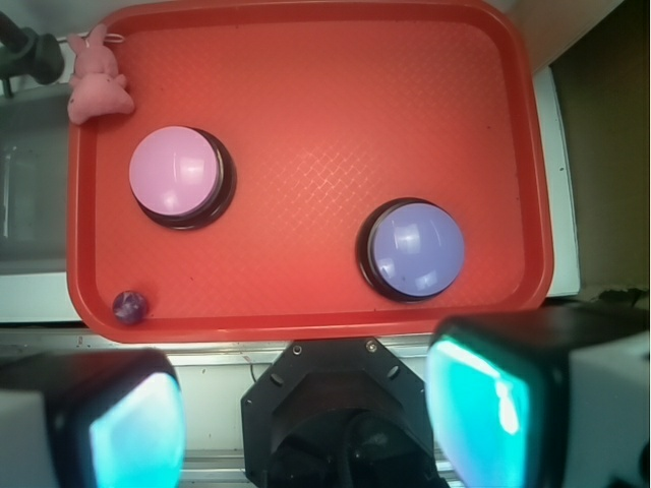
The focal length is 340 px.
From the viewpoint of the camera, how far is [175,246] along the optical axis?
11.14 inches

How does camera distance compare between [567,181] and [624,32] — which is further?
[567,181]

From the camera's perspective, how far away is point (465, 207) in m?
0.288

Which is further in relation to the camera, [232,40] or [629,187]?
[232,40]

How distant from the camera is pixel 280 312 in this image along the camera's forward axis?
0.923 ft

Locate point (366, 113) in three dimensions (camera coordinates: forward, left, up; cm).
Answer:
(29.3, -5.1, 11.9)

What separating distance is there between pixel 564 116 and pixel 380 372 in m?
0.294

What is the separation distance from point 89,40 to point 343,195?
26.5 centimetres

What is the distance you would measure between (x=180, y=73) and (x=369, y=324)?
27.4cm

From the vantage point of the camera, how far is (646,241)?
22.8 cm

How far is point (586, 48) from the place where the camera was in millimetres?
261

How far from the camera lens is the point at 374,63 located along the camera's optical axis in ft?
0.971

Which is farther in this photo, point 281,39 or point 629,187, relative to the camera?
point 281,39

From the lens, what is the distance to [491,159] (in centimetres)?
29.2

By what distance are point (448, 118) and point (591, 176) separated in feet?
0.450

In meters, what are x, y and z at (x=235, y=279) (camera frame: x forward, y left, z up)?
(0.282, 0.062, -0.025)

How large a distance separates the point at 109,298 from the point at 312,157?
0.212m

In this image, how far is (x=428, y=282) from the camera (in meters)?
0.250

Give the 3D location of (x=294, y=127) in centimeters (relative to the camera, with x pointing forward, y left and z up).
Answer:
(29.1, 1.3, 10.6)

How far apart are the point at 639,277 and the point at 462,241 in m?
0.145

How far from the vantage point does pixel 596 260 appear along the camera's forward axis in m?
0.276
